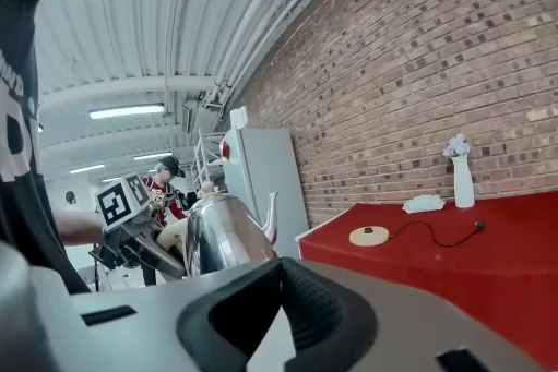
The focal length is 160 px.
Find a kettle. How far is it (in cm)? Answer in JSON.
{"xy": [224, 237], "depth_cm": 22.0}
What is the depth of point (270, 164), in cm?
139.9
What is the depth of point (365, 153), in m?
1.029
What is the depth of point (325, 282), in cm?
7.7
